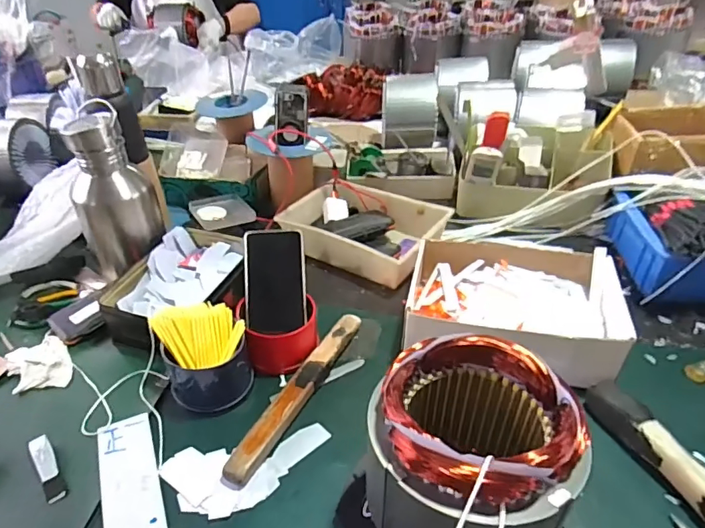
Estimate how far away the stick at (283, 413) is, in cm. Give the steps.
Edges: (356, 316), (226, 484)
True span: about 25.0 cm
Apparent span = sqrt((356 - 226)^2 + (484 - 316)^2) = 212 px
Focal length: about 490 px
Distance from the camera = focal length * true span / apparent span = 490 * 25.0 / 212 = 57.8 cm
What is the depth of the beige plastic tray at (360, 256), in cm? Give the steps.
Edges: (274, 217), (418, 253)
True span: about 24.5 cm
Apparent span = sqrt((418 - 274)^2 + (253 - 217)^2) = 148 px
Distance from the camera = focal length * true span / apparent span = 490 * 24.5 / 148 = 81.1 cm
